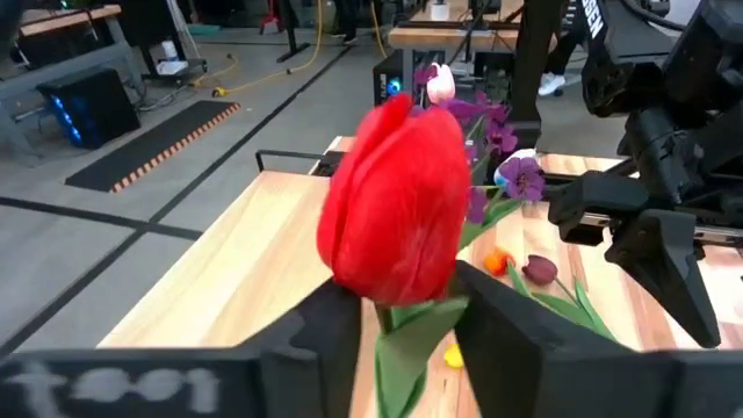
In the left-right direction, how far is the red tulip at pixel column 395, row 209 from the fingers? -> Left: 0.005 m
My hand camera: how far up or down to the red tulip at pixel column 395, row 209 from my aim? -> Up: 0.029 m
